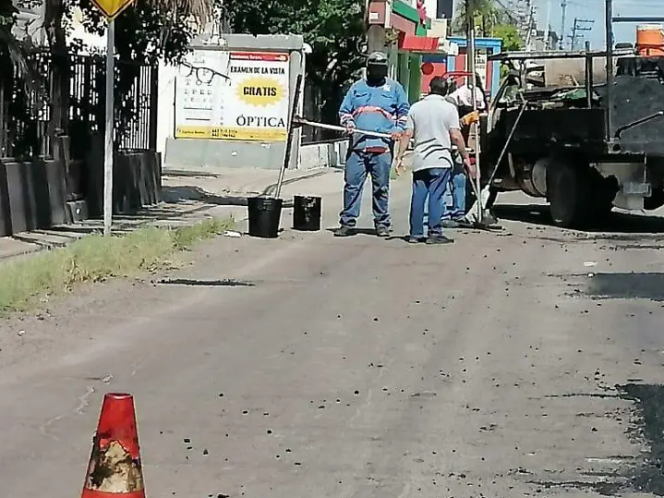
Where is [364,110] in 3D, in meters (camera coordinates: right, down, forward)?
(0.33, -1.43, 16.13)

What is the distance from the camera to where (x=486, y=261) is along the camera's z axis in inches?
562

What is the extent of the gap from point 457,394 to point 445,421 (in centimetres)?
69

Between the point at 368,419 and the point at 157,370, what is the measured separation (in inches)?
66.0

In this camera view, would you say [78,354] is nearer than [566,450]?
No

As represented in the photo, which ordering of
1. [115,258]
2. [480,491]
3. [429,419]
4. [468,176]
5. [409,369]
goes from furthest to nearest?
[468,176] → [115,258] → [409,369] → [429,419] → [480,491]

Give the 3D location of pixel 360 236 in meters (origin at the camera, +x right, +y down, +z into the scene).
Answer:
(0.30, -0.13, 16.39)

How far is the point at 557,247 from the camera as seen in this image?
15.6m

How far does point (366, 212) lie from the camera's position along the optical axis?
66.1 ft

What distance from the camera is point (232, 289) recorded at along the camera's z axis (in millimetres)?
12148

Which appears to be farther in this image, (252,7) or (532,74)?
(252,7)

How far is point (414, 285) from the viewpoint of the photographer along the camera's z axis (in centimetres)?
1236

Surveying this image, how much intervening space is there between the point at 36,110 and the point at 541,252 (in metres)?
5.57

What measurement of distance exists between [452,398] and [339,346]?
64.3 inches

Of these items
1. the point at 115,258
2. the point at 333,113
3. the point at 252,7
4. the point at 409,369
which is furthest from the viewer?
the point at 333,113

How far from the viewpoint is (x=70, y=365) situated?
886 cm

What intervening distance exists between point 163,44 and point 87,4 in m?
2.57

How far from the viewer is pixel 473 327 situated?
10.3m

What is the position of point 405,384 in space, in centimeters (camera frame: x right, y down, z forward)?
(40, 73, 837)

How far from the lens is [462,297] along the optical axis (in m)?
11.7

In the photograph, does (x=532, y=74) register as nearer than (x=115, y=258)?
No

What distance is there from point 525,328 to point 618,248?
5443 mm

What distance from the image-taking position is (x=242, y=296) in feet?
38.6
